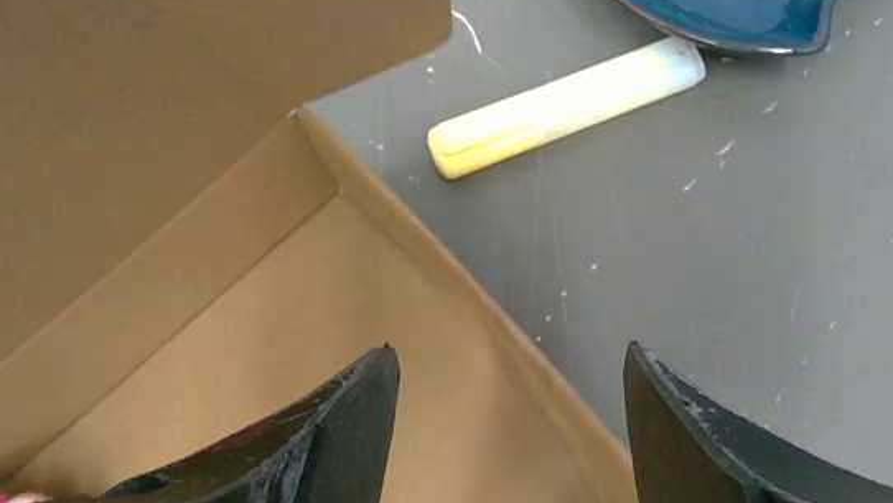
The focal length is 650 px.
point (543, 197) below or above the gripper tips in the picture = above
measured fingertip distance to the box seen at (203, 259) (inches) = 5.6
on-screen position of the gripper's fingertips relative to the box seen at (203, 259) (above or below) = below
